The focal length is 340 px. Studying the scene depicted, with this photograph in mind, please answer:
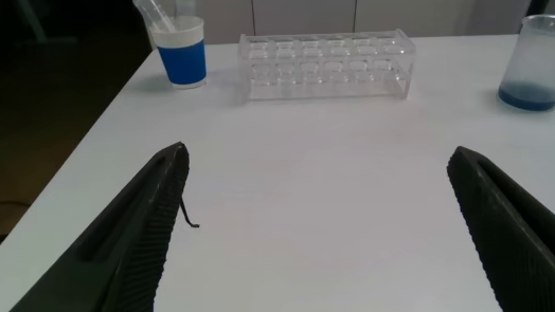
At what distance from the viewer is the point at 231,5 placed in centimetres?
131.7

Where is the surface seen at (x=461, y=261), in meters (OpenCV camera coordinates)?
(0.152, 0.088, 0.275)

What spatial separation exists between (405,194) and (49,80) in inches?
109.21

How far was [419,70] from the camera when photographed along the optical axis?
1.822 ft

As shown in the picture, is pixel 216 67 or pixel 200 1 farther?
pixel 200 1

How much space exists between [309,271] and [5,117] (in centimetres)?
245.6

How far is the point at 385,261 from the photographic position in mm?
280

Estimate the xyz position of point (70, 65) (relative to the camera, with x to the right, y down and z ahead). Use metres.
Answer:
(-1.565, -0.687, 2.634)

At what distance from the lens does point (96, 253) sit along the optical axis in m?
0.077

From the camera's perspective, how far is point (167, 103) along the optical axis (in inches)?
20.03

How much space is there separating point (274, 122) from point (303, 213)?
0.163m

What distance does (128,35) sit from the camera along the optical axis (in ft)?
10.087

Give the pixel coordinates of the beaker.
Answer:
[552,63]

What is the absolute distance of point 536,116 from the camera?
1.433 feet

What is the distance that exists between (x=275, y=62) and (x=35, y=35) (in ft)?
11.788

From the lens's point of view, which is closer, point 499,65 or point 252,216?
point 252,216

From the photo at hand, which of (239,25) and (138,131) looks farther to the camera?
(239,25)

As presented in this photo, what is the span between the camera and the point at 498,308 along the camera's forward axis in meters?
0.244
